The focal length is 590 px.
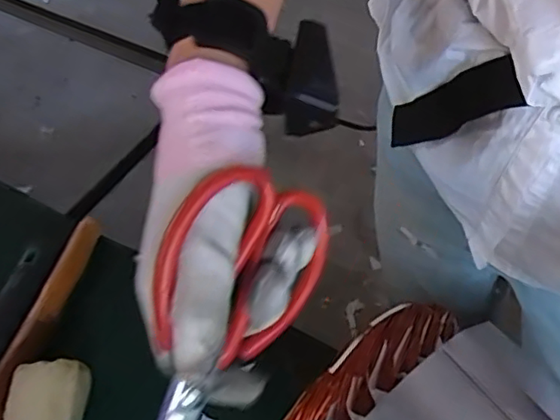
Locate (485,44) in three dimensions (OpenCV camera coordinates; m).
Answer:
(0.115, -0.092, 0.306)

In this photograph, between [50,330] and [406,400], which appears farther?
[50,330]

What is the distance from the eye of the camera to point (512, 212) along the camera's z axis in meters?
0.32

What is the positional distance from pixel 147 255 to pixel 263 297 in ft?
0.19

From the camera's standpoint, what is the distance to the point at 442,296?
1.771ft

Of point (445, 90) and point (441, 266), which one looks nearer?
point (445, 90)

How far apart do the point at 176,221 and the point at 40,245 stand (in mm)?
252

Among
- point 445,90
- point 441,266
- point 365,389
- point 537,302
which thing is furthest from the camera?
point 441,266

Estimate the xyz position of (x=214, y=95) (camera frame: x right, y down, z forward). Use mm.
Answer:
(-30, -57, 294)

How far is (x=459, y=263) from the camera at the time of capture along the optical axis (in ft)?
1.60

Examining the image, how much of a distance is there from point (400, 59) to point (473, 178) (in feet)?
0.33

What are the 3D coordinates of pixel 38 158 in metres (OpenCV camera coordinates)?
(-0.563, -0.136, 1.539)

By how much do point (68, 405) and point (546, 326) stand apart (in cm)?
32.2

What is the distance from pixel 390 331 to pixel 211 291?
0.292ft

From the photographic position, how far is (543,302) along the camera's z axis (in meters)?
0.41

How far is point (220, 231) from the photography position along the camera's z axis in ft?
0.89

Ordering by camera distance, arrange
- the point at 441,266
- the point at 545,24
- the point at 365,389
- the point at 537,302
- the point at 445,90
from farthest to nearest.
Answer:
1. the point at 441,266
2. the point at 537,302
3. the point at 445,90
4. the point at 365,389
5. the point at 545,24

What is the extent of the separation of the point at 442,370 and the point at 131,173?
101.4 centimetres

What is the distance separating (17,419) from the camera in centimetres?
40.2

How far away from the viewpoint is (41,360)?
1.398ft

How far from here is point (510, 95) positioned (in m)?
0.29

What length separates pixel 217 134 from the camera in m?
0.29
